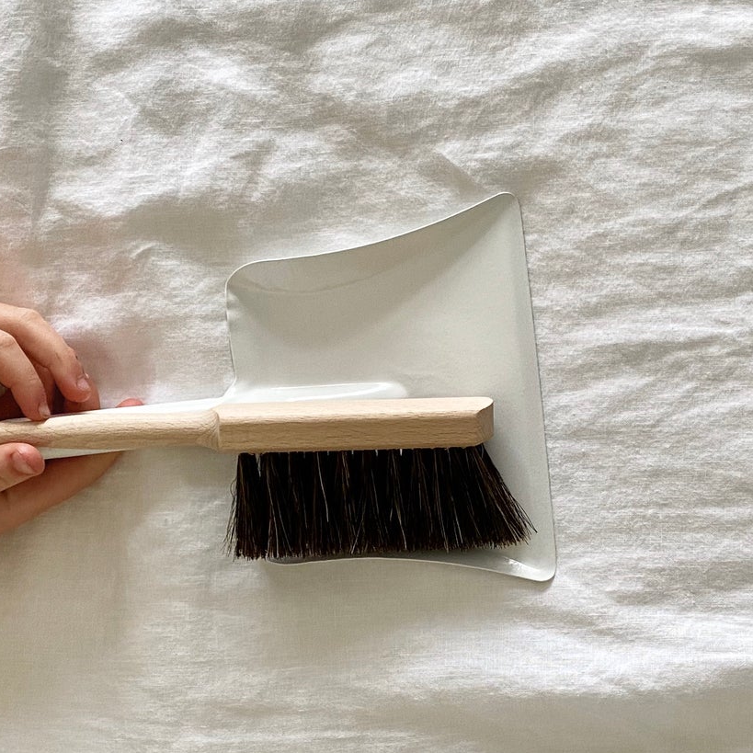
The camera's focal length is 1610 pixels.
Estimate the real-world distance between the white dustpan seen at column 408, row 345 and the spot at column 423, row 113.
~9.9 cm
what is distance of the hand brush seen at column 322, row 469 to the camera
~67.5 cm
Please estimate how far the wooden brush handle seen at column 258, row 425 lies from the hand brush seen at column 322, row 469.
~3.7 cm
